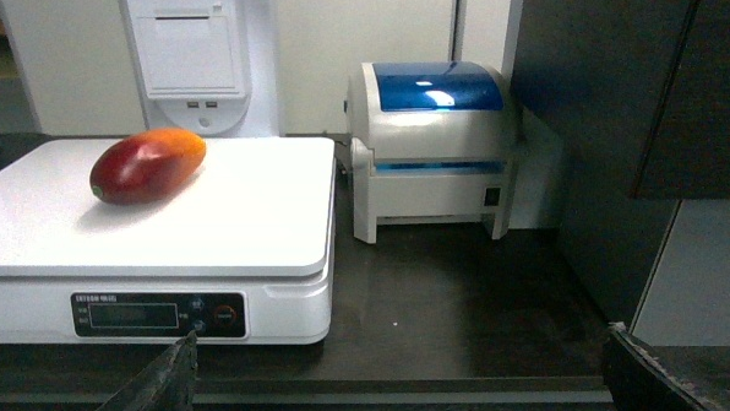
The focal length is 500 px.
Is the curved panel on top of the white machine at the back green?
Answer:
No, it's blue.
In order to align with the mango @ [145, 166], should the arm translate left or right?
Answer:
left
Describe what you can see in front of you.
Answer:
A red and orange fruit, which looks like a mango, rests on the white platform of a digital scale on the left. Behind it, a white machine with a rounded blue top stands on a dark surface, with pale panels at the back and a dark grey panel on the right. The tips of your gripper show at the bottom edge of the view.
